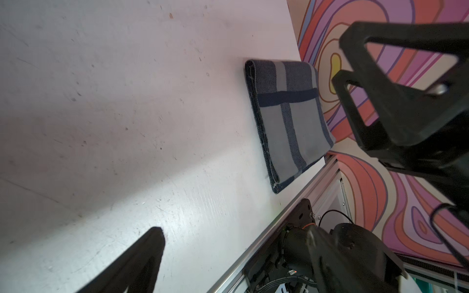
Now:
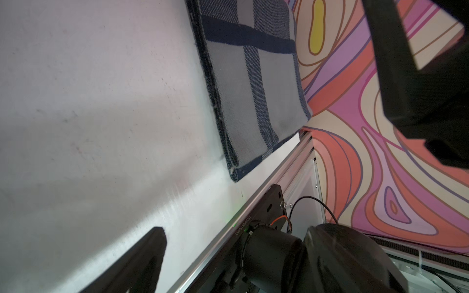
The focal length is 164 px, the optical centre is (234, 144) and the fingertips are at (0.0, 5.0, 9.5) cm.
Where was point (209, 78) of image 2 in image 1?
[260, 127]
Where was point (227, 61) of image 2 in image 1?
[271, 116]
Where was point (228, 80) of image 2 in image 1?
[272, 128]
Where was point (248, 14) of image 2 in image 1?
[283, 84]
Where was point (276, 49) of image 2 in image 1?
[302, 99]
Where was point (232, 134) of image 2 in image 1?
[274, 161]
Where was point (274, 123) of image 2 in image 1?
[302, 152]
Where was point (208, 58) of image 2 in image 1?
[260, 116]
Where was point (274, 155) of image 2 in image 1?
[303, 176]
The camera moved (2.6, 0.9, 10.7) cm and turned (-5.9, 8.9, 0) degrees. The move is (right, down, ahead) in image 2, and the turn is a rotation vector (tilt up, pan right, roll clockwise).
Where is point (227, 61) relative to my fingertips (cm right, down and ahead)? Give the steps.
In image 1: (271, 116)
Lens distortion: small
With the camera's turn undone = (271, 116) rotated by (5.9, -8.9, 0) degrees = (245, 99)
Disparity in y = 99 − 61 = 38 px
Pixels from centre = 99 − 144 = -45 px
Depth = (focal length × move down − pixels from centre × move ahead) / disparity = (164 × 0.9 − (-45) × 10.7) / 38 = (147.6 − (-481.5)) / 38 = 629.1 / 38 = 16.6 cm
Right of the camera ≈ -0.7 cm
Down from the camera ≈ -7.9 cm
From the fingertips = (right, down, depth) − fingertips = (-0.7, -7.9, 16.6) − (0.0, 5.0, 9.5) = (-0.7, -12.9, 7.1) cm
Between the fingers? no
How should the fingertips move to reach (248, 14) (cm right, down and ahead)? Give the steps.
In image 1: (283, 84)
Lens distortion: small
With the camera's turn undone = (283, 84) rotated by (5.9, -8.9, 0) degrees = (258, 66)
Disparity in y = 66 − 14 = 52 px
Pixels from centre = 66 − 144 = -78 px
Depth = (focal length × move down − pixels from centre × move ahead) / disparity = (164 × 0.9 − (-78) × 10.7) / 52 = (147.6 − (-834.6)) / 52 = 982.2 / 52 = 18.9 cm
Right of the camera ≈ 1.6 cm
Down from the camera ≈ -14.0 cm
From the fingertips = (right, down, depth) − fingertips = (1.6, -14.0, 18.9) − (0.0, 5.0, 9.5) = (1.6, -19.0, 9.4) cm
Between the fingers? no
